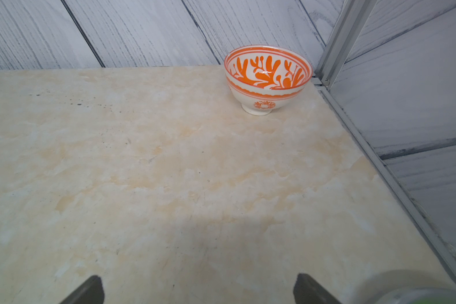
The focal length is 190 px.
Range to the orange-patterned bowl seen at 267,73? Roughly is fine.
30 cm
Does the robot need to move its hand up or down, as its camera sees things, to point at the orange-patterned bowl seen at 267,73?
up
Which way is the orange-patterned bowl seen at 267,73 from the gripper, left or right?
right
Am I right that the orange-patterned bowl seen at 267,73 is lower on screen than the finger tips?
no
